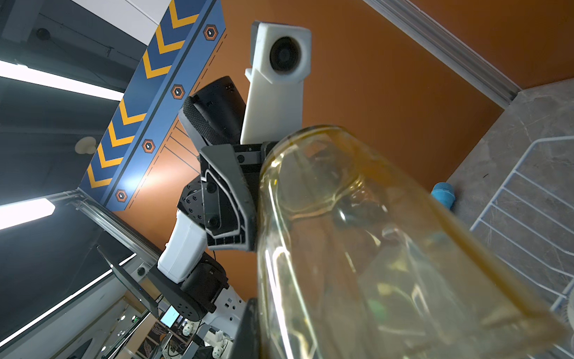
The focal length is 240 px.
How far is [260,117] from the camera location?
0.177 meters

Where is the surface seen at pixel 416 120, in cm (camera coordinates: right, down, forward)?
(37.7, -16.2, 69.3)

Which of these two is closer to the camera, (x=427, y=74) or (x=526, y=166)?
(x=526, y=166)

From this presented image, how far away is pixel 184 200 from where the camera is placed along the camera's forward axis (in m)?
0.294

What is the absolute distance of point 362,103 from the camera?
2.286 ft

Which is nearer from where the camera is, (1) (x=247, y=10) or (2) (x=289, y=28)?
(2) (x=289, y=28)

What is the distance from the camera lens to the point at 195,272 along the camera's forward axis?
0.444 metres

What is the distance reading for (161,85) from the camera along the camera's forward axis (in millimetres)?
728

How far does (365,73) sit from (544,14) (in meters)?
0.348

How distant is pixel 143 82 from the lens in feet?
2.398

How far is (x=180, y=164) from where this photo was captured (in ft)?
2.511

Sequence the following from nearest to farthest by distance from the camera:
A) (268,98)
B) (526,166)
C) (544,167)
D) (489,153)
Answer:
(268,98) < (544,167) < (526,166) < (489,153)

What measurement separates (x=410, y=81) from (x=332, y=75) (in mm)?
223

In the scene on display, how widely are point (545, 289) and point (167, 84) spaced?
3.026 ft

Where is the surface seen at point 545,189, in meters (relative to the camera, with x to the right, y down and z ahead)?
(0.429, 0.015, 0.403)

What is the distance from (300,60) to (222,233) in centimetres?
11.8

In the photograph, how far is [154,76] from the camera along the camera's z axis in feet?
2.381

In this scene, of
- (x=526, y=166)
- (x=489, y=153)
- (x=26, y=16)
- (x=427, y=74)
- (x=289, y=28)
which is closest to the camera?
(x=289, y=28)

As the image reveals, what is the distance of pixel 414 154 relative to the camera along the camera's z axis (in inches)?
27.85

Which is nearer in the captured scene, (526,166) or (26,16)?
(526,166)

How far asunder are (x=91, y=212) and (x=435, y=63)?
116.6 centimetres

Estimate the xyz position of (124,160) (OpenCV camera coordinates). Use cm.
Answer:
(-54.8, -6.0, 77.7)

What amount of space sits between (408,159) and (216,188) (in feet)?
2.277
